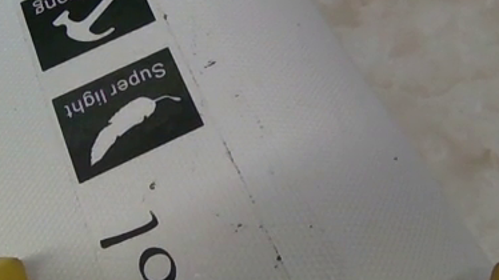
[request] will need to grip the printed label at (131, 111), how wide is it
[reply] About 1.0 inches
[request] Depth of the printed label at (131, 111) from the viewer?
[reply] About 4.1 inches
